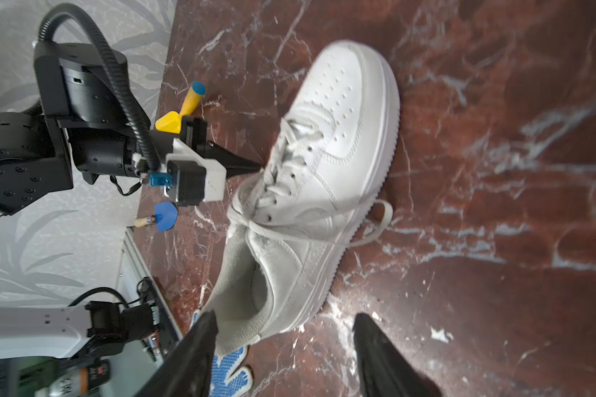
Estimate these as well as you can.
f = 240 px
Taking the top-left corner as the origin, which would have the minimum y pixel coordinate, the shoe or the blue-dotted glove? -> the shoe
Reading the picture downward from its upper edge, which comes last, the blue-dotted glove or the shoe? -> the blue-dotted glove
